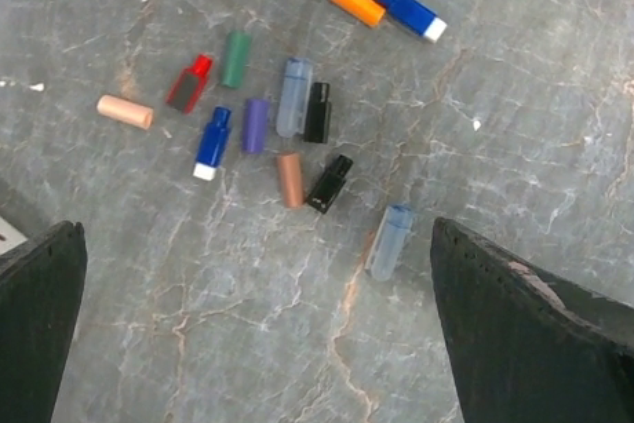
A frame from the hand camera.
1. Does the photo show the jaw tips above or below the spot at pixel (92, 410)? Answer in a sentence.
The jaw tips appear above the spot at pixel (92, 410) in the photo.
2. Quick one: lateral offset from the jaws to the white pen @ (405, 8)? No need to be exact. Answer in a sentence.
In the left-right direction, the white pen @ (405, 8) is displaced from the claw by 8 centimeters to the right.
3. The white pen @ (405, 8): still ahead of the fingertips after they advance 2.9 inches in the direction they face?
Yes.
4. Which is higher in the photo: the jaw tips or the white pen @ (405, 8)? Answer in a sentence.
In the photo, the white pen @ (405, 8) appears higher than the jaw tips.
